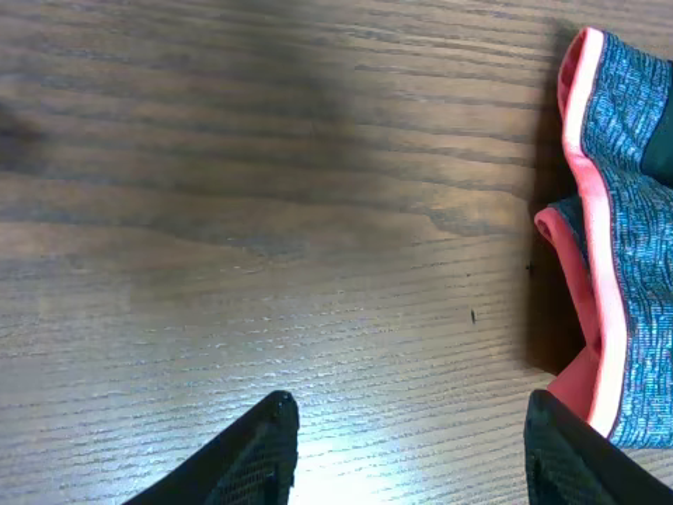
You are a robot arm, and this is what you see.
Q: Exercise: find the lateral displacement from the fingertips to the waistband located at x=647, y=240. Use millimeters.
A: right: 95 millimeters
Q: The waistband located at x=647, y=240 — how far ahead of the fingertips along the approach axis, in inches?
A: 3.5 inches
